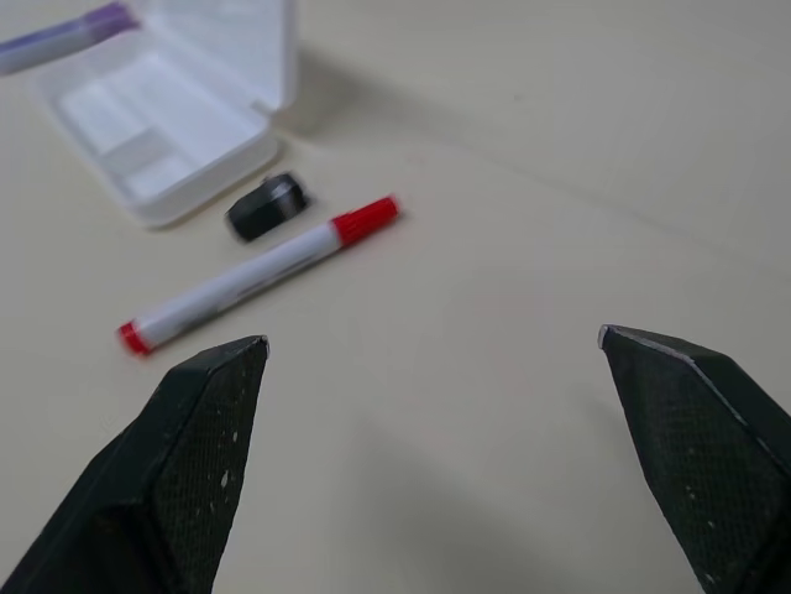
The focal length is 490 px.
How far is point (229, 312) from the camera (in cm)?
24.0
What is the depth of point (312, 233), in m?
0.243
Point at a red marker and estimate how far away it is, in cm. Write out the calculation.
Location: (157, 327)
Edges: (253, 259), (268, 287)
Size in pixels = sqrt((268 - 253)^2 + (287 - 259)^2) = 32 px
Actual size: about 1.5 cm
Distance = focal length * actual size / size in pixels = 490 * 1.5 / 32 = 23.0 cm
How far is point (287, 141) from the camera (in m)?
0.308
